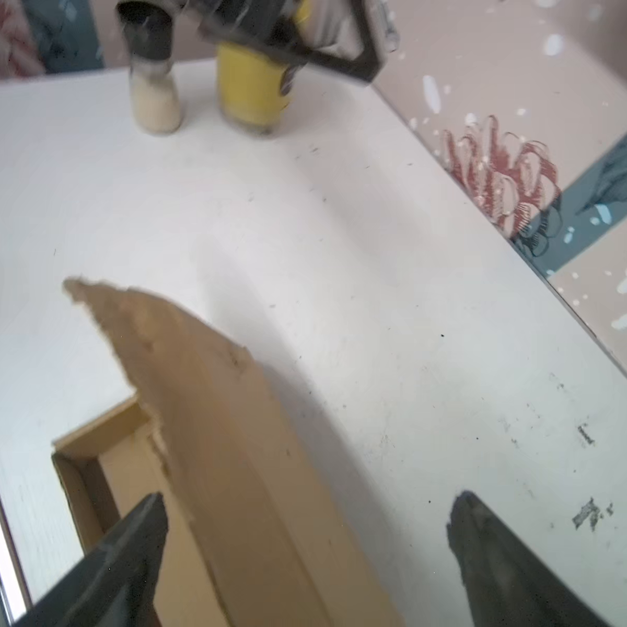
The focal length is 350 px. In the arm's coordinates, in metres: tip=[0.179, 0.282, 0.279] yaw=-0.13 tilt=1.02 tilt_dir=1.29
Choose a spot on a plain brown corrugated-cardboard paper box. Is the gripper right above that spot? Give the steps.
Plain brown corrugated-cardboard paper box: pixel (263, 556)
Going straight down, the gripper lands at: (241, 526)
Gap right in the picture ≈ -0.006 m (as if seen from straight overhead; perspective puts the point's pixel right of the landing spot)
Gap up in the picture ≈ -0.012 m
Picture right, in the arm's axes = (cos(yaw), sin(yaw)) = (cos(-0.13), sin(-0.13)) = (0.992, -0.130)
Picture up, in the arm's axes = (-sin(yaw), cos(yaw)) = (0.130, 0.992)
Move = gap right × picture right + gap up × picture up = -0.006 × (0.992, -0.130) + (-0.012) × (0.130, 0.992) = (-0.008, -0.011) m
Target = tip + move = (0.179, 0.282) + (-0.008, -0.011) = (0.171, 0.271) m
Distance to move = √((-0.008)² + (-0.011)²) = 0.014 m
Lined up (within 0.02 m)? 0.014 < 0.02, so yes
